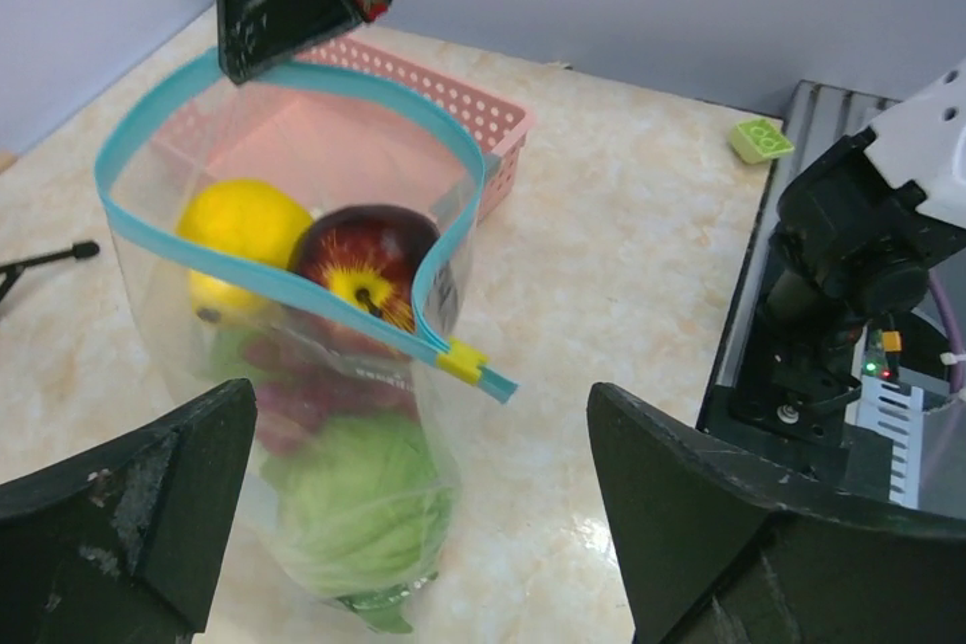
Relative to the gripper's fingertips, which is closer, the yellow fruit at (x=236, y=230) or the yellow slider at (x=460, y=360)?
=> the yellow slider
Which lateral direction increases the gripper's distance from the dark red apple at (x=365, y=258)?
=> right
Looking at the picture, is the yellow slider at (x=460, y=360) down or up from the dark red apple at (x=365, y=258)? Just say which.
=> down
